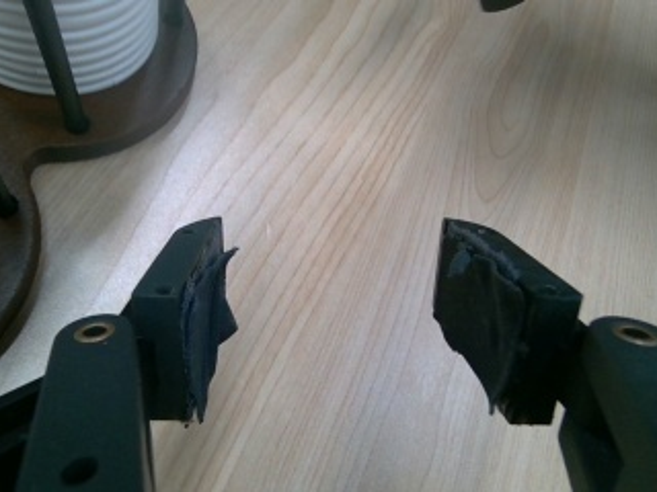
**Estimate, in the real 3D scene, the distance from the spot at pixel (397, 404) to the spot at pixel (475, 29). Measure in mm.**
around 217 millimeters

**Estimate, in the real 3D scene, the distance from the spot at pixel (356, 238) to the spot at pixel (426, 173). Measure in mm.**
around 53 millimeters

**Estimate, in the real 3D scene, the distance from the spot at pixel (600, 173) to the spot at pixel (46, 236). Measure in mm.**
around 270 millimeters

